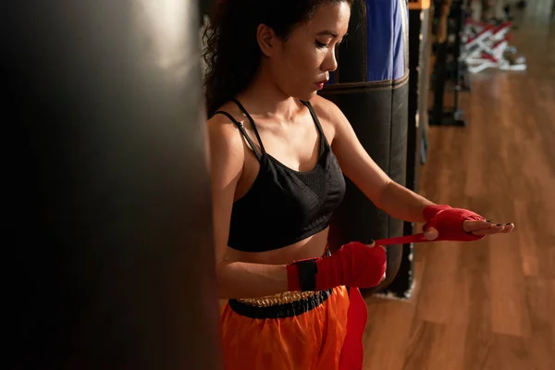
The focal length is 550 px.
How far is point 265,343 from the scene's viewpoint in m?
1.08

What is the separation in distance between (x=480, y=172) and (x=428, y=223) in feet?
8.99

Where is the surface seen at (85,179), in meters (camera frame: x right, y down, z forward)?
(-0.09, 0.00, 0.25)

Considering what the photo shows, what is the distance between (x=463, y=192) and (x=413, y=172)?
1.36 meters

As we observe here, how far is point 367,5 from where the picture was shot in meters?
1.31

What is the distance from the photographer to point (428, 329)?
2104 mm

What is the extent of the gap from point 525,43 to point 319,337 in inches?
334

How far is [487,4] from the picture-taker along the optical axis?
294 inches

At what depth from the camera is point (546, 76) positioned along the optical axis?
613cm

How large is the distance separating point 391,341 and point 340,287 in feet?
3.13

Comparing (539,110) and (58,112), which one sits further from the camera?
(539,110)

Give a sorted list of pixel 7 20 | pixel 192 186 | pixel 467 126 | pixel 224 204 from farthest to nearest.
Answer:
pixel 467 126 → pixel 224 204 → pixel 192 186 → pixel 7 20

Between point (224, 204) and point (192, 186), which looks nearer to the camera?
point (192, 186)

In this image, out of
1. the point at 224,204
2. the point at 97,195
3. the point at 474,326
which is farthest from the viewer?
the point at 474,326

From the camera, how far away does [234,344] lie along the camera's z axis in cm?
110

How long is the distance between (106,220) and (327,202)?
2.70ft

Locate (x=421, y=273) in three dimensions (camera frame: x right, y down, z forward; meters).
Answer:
(0.65, 0.40, 2.48)

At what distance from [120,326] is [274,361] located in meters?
0.84

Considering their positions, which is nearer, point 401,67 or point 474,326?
point 401,67

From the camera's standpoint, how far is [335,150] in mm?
1188

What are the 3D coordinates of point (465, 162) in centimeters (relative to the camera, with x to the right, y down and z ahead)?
(130, -16, 379)

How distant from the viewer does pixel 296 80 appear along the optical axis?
99 cm

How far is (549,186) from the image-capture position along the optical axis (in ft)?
10.8
